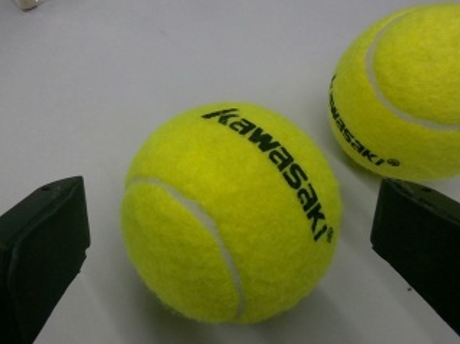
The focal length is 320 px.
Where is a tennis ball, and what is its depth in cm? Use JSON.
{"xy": [230, 207], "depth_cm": 7.2}
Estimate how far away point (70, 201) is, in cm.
7.8
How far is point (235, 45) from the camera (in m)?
0.189
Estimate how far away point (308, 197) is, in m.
0.077
